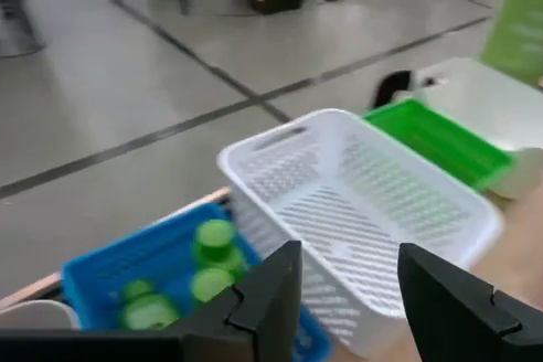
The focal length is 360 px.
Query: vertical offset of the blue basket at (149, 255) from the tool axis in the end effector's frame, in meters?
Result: down by 0.075 m
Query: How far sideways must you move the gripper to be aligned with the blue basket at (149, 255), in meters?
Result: left by 0.140 m
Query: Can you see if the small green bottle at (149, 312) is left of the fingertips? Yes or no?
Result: yes
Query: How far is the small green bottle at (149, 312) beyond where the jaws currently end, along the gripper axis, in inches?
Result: ~4.3 in
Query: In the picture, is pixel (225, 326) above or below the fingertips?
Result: below
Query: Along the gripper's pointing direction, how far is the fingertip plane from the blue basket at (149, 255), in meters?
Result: ~0.142 m
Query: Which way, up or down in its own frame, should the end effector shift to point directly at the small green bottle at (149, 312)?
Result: down
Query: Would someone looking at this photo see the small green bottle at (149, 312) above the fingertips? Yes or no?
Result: no
